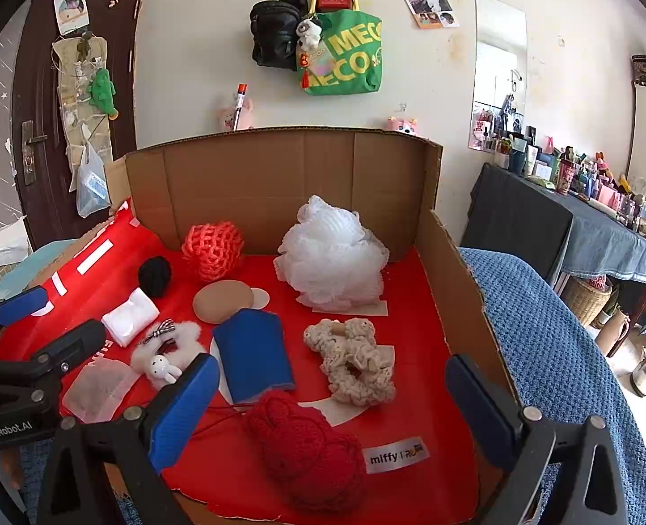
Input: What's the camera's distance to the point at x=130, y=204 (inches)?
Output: 11.2 inches
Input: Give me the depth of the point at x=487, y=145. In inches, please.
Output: 41.6 inches
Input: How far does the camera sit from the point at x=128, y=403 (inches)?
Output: 5.2 inches
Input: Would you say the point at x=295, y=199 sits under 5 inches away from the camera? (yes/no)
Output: no
